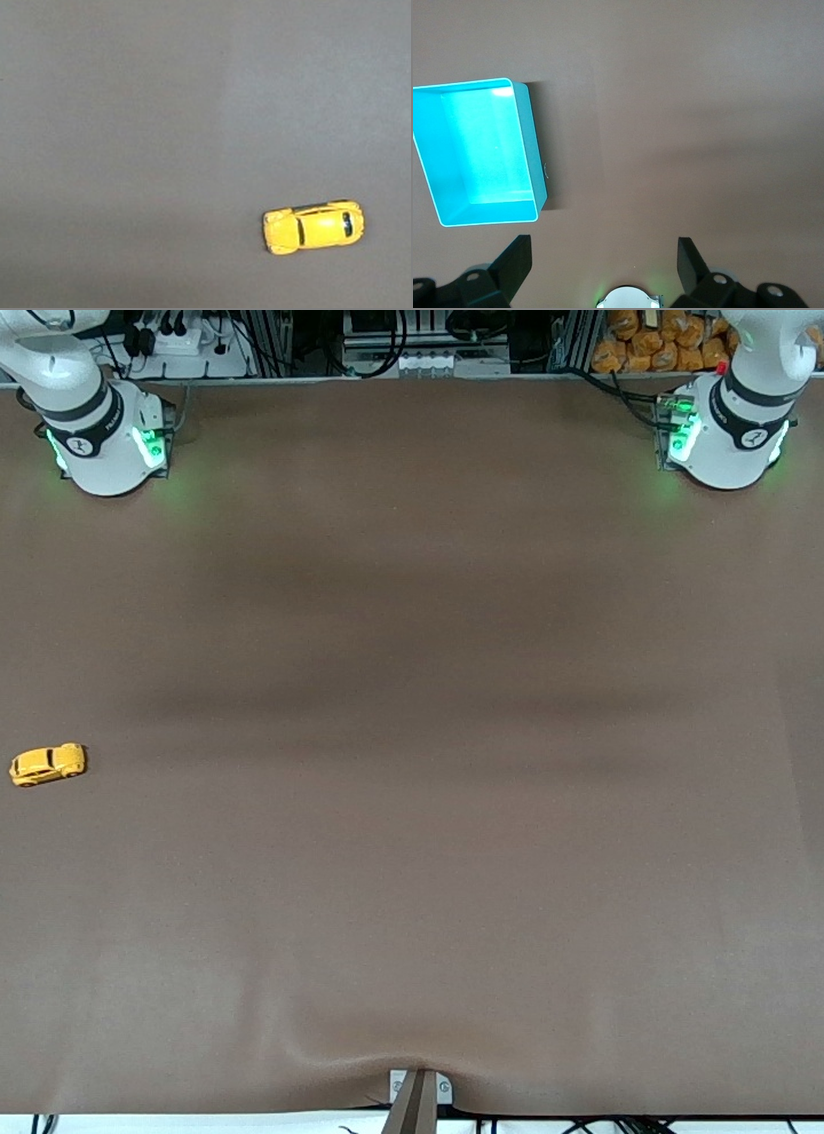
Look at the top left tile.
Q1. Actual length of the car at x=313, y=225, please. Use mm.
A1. 105 mm end to end.

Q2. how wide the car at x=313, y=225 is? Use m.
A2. 0.04 m

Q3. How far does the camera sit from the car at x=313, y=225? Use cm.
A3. Roughly 60 cm.

